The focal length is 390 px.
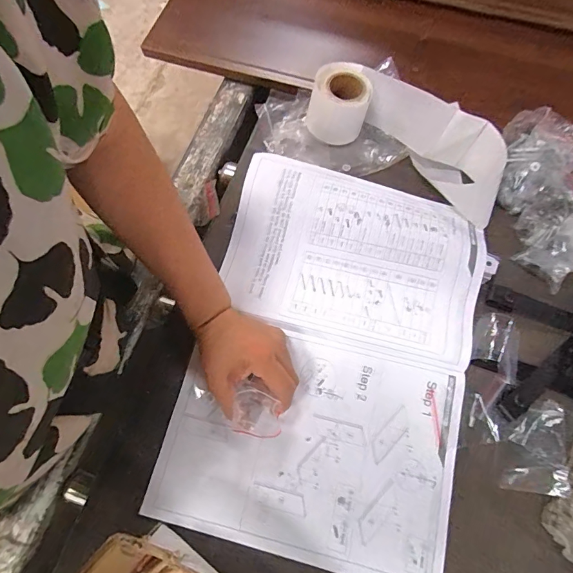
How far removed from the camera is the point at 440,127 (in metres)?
0.475

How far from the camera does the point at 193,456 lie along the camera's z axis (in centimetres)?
37.8

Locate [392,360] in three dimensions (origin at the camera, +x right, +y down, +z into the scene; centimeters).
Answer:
(11.2, 7.9, 40.8)

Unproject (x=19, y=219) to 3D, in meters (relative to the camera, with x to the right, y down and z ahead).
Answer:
(-0.130, -0.032, 0.188)

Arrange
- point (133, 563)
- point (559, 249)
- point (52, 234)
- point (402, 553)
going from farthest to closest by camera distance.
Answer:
1. point (559, 249)
2. point (402, 553)
3. point (133, 563)
4. point (52, 234)

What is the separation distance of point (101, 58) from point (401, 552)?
18.09 inches

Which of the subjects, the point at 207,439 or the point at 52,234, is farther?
the point at 207,439

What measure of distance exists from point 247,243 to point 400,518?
0.326 metres

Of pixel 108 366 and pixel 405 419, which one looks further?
pixel 405 419

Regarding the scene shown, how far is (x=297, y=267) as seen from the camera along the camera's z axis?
17.67 inches

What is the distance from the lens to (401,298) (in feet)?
1.426

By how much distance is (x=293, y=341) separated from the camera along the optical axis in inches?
16.42

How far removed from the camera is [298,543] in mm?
350

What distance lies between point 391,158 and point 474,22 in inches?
11.45

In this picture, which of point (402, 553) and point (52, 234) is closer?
point (52, 234)

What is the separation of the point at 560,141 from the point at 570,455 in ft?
1.176

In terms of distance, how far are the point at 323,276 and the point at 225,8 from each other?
0.470m

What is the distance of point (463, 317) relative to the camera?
42.0cm

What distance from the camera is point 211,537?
1.159 ft

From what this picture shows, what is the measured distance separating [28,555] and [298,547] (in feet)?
0.845

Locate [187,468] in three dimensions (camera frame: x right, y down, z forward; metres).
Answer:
(-0.097, 0.179, 0.374)

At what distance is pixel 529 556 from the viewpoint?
35.1 centimetres

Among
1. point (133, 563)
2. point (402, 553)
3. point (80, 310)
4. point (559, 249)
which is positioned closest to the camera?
point (80, 310)
